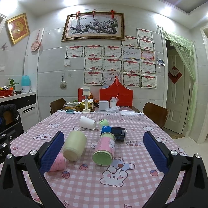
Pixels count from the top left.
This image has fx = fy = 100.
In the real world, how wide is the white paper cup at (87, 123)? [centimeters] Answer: 6.6 cm
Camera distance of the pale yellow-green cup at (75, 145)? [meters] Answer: 0.301 m
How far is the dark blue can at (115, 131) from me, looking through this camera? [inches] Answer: 16.8 in
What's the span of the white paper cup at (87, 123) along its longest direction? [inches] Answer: 4.0 in
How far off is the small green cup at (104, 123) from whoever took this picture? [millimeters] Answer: 546 mm
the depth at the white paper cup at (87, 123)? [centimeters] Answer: 55.0 cm
